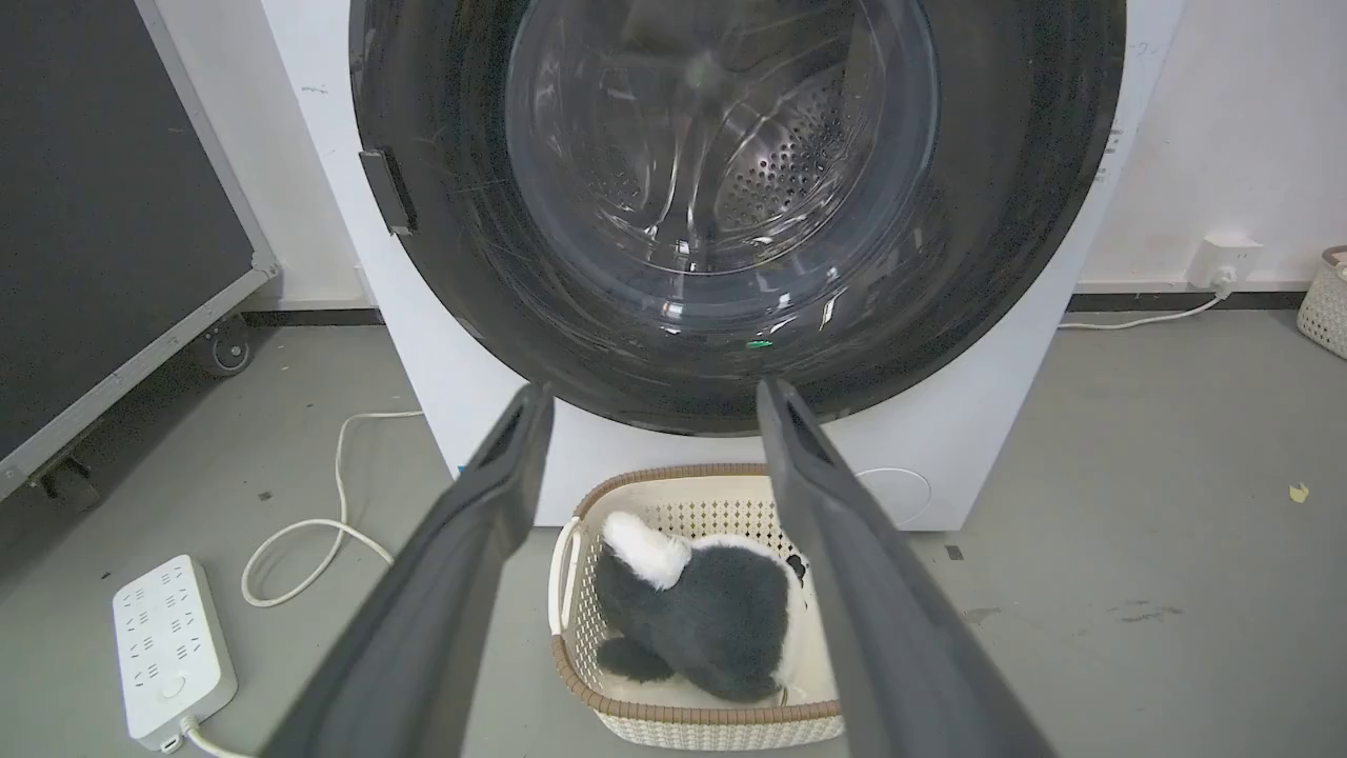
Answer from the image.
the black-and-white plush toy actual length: 0.204 metres
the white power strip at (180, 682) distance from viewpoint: 0.520 metres
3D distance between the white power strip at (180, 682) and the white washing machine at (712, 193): 0.747 metres
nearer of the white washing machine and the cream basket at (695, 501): the white washing machine
